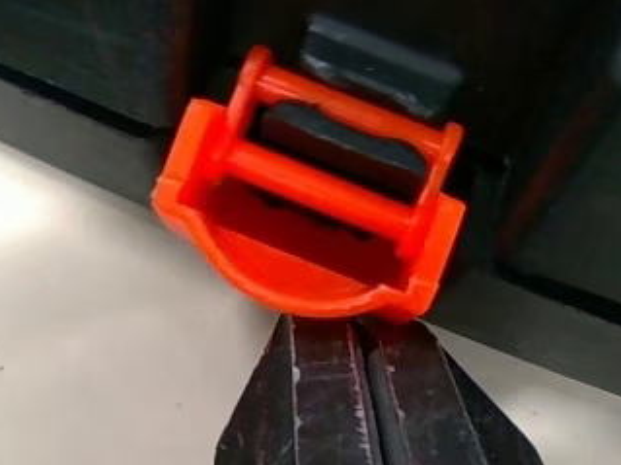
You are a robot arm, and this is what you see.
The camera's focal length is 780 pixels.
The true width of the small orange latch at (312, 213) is 2.7cm.
